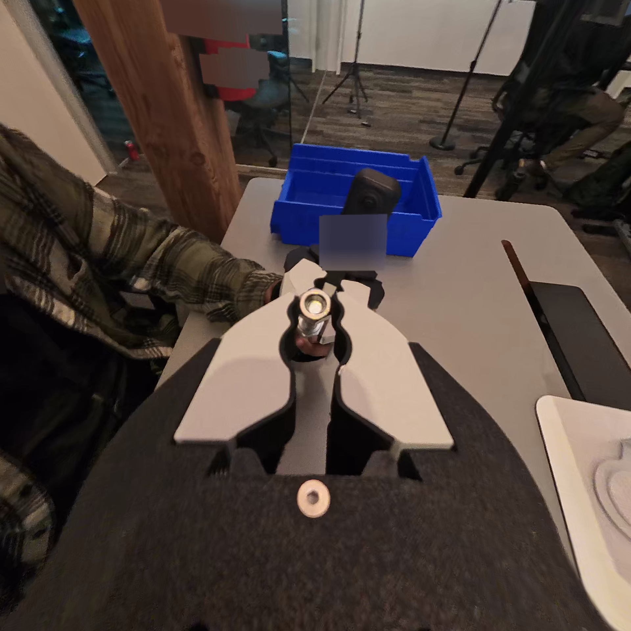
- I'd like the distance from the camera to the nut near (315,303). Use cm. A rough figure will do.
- approx. 14 cm
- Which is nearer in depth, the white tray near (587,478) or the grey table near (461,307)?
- the white tray
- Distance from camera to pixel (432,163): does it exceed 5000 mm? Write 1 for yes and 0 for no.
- 0
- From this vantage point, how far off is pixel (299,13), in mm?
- approx. 3344 mm
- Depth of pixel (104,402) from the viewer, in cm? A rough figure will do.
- approx. 36 cm
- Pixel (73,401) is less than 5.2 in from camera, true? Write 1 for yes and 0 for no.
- 0
